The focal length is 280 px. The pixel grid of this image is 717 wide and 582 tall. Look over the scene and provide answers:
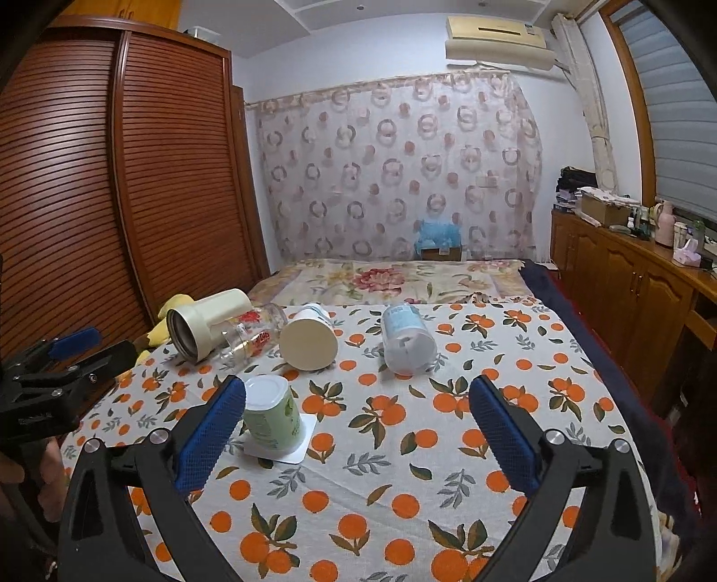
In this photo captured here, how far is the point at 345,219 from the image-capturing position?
222.2cm

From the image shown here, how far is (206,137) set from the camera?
39.45 inches

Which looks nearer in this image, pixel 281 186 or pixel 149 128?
pixel 149 128

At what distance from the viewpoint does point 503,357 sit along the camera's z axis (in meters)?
0.302

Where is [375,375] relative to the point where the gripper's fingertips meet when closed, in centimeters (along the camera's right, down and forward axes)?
(2.1, 4.9, 18.3)

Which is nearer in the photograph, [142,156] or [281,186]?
[142,156]

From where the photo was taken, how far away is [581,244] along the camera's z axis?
1.355 metres

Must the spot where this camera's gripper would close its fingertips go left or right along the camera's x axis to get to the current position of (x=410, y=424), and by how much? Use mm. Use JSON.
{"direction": "right", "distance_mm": 49}

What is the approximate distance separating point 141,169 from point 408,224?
73.98 inches

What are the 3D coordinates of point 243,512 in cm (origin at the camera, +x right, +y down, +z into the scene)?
(-9.2, 17.1, 16.1)

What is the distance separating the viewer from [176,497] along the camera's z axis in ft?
0.133

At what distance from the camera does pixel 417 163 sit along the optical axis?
1.910m

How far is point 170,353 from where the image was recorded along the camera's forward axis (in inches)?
15.85

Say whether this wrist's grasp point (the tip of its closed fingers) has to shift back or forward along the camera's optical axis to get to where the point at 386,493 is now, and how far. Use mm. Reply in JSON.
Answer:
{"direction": "forward", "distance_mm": 46}

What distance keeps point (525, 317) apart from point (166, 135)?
1317 millimetres

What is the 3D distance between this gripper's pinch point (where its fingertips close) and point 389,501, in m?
0.123

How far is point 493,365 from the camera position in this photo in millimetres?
293

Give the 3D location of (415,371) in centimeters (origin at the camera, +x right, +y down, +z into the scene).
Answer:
(6.6, 7.9, 29.9)

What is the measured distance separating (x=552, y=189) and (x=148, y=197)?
8.479 ft

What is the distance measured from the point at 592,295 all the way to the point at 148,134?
2413mm

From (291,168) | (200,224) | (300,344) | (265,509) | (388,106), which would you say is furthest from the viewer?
(291,168)

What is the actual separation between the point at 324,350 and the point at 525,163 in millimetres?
2187

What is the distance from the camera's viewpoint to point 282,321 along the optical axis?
0.400 m

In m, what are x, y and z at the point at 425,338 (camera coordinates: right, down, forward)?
(0.073, 0.039, 0.287)

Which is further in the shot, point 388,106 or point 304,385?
point 388,106

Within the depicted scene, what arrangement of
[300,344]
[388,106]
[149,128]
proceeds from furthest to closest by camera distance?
[388,106] > [149,128] > [300,344]

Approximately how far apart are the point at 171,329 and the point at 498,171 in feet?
7.244
